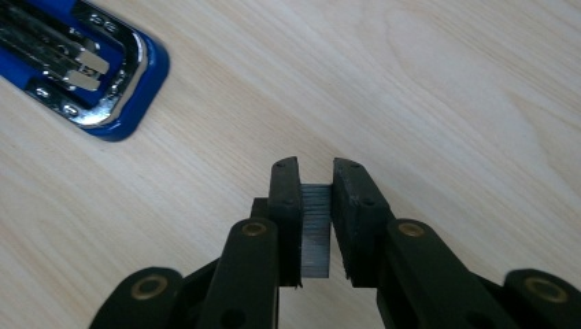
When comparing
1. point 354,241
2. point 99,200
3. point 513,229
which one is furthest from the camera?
point 99,200

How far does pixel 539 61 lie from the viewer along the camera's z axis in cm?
13.6

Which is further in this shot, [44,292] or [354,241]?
[44,292]

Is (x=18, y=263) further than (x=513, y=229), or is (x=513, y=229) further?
(x=18, y=263)

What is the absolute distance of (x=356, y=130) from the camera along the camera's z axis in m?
0.143

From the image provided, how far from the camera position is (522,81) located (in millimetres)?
136

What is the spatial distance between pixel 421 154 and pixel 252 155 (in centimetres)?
8.0

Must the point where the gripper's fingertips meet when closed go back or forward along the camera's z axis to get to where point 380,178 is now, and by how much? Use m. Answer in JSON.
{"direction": "forward", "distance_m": 0.028}

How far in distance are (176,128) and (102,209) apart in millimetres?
57

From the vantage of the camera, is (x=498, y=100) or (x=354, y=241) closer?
(x=354, y=241)

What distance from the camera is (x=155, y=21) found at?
0.156 meters

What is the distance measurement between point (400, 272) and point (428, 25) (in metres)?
0.128

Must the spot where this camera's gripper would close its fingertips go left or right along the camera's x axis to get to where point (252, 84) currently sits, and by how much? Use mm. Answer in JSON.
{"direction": "left", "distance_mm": 27}

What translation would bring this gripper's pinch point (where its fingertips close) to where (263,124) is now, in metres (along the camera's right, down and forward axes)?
(-0.022, -0.026, 0.035)

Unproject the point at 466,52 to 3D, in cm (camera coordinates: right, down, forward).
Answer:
(8.3, -5.3, 14.0)

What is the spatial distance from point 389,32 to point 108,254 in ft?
0.589

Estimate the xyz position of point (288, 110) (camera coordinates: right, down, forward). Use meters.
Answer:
(-0.001, -0.026, 0.146)

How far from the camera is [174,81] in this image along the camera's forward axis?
0.153m

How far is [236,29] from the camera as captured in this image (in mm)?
152

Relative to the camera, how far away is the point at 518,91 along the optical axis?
0.448 ft

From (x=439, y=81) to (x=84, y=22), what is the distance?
171mm

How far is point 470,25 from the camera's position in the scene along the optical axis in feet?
0.460

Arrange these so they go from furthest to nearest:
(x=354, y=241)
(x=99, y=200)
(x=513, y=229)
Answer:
1. (x=99, y=200)
2. (x=513, y=229)
3. (x=354, y=241)

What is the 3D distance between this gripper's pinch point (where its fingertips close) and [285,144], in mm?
38

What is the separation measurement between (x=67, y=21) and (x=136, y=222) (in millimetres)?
107

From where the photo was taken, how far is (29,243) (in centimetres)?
15.7

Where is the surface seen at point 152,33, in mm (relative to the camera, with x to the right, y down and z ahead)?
(-72, -69, 156)
